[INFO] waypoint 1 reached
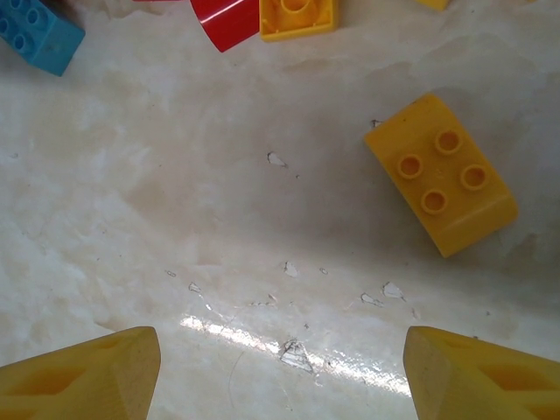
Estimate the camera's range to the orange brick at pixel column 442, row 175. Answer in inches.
5.1 inches
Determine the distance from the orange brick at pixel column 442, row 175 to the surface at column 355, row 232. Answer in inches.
1.8 inches
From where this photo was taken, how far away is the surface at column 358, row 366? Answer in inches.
6.3 inches
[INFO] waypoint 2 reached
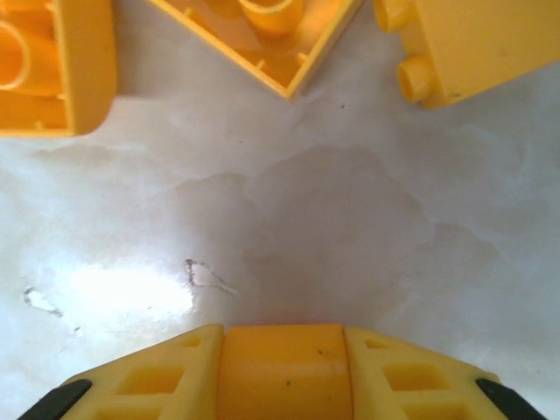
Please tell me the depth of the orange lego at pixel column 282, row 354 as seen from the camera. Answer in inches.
3.2 inches
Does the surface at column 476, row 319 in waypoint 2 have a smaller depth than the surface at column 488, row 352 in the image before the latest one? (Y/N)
N
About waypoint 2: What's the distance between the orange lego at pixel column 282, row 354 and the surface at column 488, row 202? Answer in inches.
2.6 inches
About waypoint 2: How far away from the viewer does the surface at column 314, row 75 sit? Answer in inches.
3.3 inches
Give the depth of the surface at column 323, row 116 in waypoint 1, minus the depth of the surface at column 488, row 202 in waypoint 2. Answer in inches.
2.9 inches
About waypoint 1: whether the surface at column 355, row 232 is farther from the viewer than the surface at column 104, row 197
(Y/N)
N
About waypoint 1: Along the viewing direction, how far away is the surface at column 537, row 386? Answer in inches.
2.6 inches
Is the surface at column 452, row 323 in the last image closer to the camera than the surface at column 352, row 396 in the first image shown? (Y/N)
Y
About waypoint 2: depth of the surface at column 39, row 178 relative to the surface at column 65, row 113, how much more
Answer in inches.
0.9 inches
